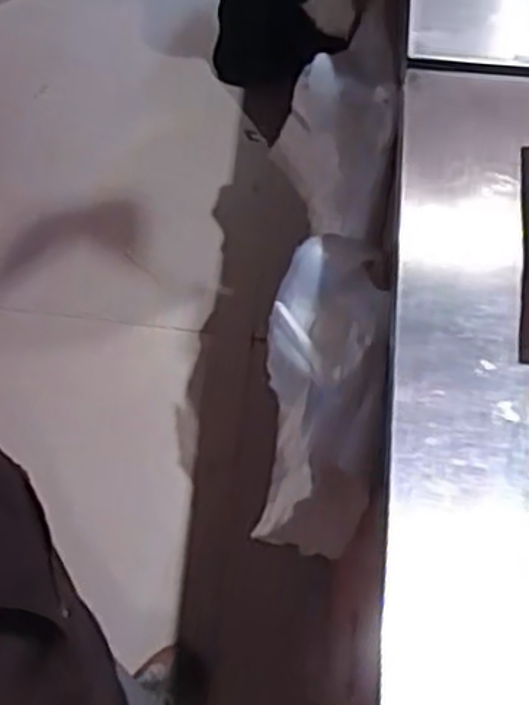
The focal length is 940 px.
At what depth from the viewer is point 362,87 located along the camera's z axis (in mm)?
943

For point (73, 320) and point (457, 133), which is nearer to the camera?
point (457, 133)

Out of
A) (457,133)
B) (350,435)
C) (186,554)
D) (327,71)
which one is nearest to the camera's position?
(457,133)

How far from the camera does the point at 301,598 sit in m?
1.30

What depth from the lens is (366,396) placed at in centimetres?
81.6

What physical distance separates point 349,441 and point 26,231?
0.95 m

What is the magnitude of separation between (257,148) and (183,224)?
19.2 centimetres

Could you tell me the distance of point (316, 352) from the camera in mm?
893

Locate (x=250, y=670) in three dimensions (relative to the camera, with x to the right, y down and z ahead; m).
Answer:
(-0.019, 0.425, 1.291)

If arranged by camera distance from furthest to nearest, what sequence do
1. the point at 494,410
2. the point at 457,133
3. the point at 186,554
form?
the point at 186,554 > the point at 457,133 > the point at 494,410

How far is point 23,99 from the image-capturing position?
165.5 cm

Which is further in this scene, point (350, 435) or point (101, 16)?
point (101, 16)

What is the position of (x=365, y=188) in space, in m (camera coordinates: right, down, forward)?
(0.105, -0.171, 0.969)

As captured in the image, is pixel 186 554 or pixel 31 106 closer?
pixel 186 554

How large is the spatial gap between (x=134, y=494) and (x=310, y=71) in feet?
2.36

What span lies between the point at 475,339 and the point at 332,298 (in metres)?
0.25

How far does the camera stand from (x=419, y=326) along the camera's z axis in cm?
68.0

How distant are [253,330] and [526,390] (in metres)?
0.86

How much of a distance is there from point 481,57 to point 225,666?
90.1 cm

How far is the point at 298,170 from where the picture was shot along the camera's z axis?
1213 millimetres

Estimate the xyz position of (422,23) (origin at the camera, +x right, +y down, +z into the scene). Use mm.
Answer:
(130, -270, 756)

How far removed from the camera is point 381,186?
937 millimetres

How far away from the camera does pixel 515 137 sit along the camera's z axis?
0.72 meters
